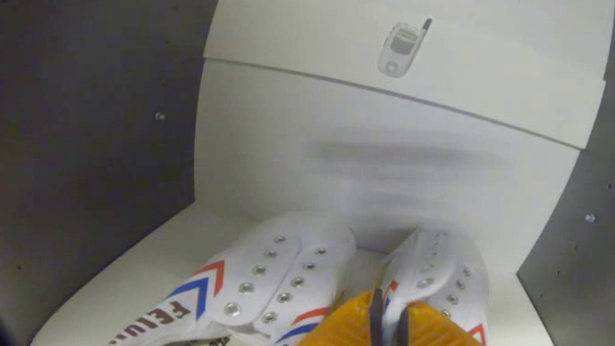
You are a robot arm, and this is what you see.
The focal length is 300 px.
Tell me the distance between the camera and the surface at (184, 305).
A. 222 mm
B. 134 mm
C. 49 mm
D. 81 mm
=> B. 134 mm
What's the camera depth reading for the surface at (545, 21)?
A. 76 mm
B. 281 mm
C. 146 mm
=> C. 146 mm
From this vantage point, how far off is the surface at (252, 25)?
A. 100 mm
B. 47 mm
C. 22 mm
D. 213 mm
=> D. 213 mm
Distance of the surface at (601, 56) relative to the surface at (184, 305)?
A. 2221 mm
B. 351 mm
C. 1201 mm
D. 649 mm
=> B. 351 mm
